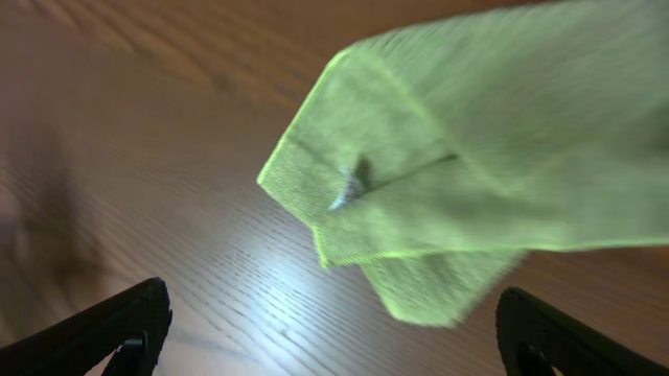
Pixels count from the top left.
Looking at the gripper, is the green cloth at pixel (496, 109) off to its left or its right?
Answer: My answer: right.
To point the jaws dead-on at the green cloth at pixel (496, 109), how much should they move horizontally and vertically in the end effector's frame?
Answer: Move 10.2cm to the right and 2.8cm up.
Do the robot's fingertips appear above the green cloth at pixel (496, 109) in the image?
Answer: No.
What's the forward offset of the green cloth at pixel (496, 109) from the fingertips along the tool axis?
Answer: Approximately 14.1cm.
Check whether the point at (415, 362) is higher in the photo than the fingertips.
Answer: No.
